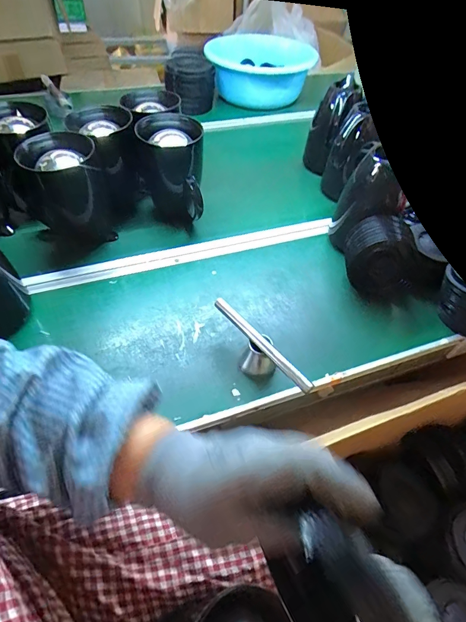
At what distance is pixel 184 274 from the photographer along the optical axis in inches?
27.96

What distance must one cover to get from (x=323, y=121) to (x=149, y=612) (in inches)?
40.21

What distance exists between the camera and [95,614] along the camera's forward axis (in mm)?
304

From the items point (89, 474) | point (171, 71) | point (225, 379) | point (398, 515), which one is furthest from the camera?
point (171, 71)

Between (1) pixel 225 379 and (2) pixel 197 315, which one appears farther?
(2) pixel 197 315

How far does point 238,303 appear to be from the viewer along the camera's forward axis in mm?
667

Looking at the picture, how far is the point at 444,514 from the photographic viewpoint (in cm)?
64.0

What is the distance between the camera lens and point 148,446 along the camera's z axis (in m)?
0.252

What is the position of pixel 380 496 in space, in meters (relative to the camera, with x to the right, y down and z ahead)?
(0.274, 0.344, 0.661)

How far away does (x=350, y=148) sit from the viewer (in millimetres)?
830

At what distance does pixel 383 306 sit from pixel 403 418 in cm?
21.9

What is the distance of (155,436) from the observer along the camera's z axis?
259 mm

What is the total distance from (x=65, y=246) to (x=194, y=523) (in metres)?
0.735

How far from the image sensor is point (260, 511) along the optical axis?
22.1 cm

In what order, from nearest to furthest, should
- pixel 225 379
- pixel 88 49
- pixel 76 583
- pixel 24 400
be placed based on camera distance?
pixel 24 400 → pixel 76 583 → pixel 225 379 → pixel 88 49

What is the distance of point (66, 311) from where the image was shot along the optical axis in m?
0.647

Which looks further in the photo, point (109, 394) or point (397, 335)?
point (397, 335)

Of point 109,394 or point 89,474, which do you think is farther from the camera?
point 109,394

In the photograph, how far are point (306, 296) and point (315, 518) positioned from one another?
519 millimetres

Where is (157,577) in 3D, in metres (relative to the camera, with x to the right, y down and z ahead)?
(-0.068, 0.237, 0.317)

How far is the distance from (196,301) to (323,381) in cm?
26.9

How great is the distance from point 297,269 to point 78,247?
49.8cm

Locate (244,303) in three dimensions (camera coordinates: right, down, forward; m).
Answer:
(0.021, -0.013, 0.669)
